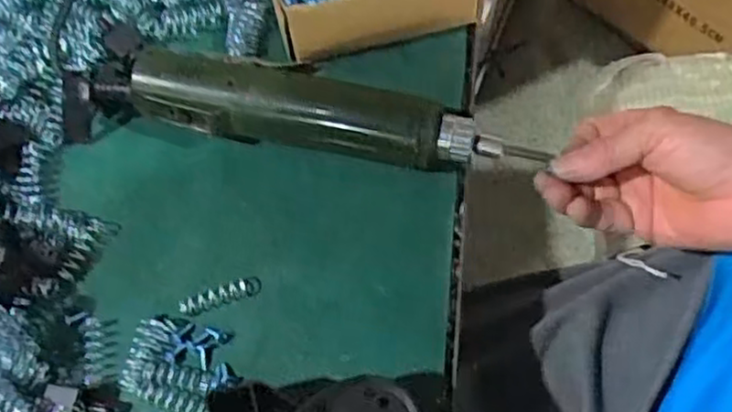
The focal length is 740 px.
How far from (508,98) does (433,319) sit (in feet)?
2.917

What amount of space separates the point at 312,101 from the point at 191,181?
8.6cm

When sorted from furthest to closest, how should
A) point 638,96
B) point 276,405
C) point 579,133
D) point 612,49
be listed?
point 612,49 → point 638,96 → point 579,133 → point 276,405

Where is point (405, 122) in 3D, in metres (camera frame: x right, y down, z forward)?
(0.022, -0.047, 0.414)

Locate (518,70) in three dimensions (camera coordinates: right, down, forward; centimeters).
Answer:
(25.5, -22.7, 123.0)

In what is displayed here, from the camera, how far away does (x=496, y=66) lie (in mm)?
1196

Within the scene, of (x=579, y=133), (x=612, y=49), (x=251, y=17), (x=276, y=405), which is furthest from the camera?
(x=612, y=49)

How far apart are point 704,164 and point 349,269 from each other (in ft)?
0.633

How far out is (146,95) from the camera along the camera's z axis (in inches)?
16.51

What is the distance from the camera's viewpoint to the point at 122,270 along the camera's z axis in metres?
0.412

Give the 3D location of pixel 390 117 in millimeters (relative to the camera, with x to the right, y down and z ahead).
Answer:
(14, -50, 414)

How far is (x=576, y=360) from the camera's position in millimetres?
432

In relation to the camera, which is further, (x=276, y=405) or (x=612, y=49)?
(x=612, y=49)

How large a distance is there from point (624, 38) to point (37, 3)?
40.85 inches

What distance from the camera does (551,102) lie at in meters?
1.202

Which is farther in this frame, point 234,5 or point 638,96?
point 638,96

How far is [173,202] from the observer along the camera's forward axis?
0.429 m

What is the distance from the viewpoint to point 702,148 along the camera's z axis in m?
0.371

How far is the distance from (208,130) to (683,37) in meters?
0.934

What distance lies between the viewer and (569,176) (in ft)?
1.306

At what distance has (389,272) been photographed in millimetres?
408

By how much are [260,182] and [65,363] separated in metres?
0.143

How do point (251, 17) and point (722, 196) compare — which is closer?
point (722, 196)
